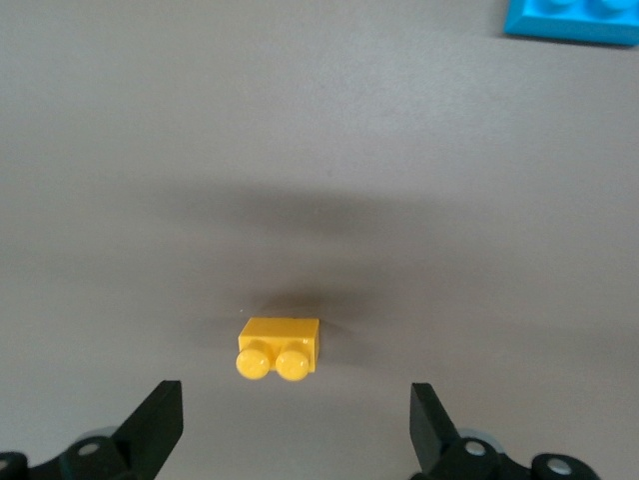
On which side, left or right, of the fingers is the blue brick? Answer in a sentence.
Answer:
I'd say right.
Is the pointing axis of your fingers within 5 cm of the yellow block? Answer yes or no.
Answer:
yes
In the approach direction, what's the distance between the fingertips and the blue brick? A rough figure will do. Answer in a sentence.
Answer:
I'd say 9 cm.
Along the approach axis only, how far from the fingertips to the yellow block? A rough figure will do. Answer in a sentence.
Answer:
It's 14 cm.
